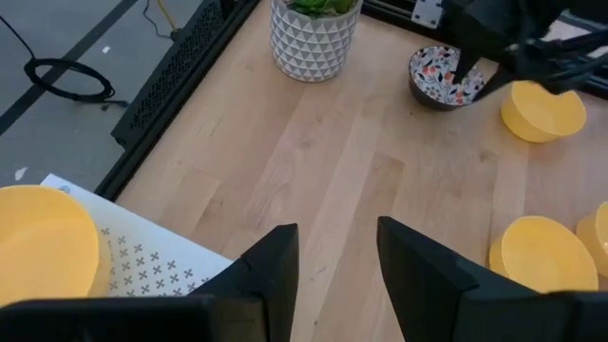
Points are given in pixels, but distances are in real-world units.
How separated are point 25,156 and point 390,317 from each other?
1655mm

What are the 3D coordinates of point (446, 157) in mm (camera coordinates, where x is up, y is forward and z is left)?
(26, 479, -219)

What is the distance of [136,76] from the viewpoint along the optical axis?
1.545m

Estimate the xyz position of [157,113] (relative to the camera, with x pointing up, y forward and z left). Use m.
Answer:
(0.088, 0.448, 0.218)

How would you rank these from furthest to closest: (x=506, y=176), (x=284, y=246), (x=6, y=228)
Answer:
(x=506, y=176)
(x=6, y=228)
(x=284, y=246)

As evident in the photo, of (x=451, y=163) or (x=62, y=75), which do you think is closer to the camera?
(x=451, y=163)

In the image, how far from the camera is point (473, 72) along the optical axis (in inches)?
20.00

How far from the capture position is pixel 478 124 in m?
0.512

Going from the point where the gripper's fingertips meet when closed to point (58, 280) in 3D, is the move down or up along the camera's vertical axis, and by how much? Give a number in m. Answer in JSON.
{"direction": "down", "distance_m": 0.062}

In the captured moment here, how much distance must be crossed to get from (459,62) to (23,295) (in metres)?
0.506

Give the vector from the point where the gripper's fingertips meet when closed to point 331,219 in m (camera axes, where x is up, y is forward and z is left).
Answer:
(-0.043, 0.309, -0.023)

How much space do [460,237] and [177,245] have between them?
0.364 meters

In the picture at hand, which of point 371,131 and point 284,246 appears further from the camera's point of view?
point 371,131

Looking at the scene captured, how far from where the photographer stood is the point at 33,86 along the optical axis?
147.3cm

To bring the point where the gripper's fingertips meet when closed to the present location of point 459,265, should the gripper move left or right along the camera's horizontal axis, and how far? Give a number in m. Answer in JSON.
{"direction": "right", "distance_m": 0.024}

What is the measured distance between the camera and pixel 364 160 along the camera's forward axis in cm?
46.3

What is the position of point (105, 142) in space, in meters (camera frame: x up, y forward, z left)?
(0.145, 1.382, 0.909)

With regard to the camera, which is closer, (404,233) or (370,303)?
(404,233)

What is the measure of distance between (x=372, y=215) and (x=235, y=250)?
7.48 inches

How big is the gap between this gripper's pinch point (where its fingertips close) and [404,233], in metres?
0.027

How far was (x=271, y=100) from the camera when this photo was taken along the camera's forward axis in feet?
1.620

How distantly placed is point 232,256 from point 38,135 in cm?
151.4

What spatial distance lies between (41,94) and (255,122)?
1.577 metres

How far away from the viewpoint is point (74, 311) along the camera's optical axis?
35 mm

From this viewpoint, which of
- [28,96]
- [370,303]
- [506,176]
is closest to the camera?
[370,303]

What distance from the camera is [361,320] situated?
36.8 centimetres

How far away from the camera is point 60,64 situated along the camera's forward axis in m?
1.378
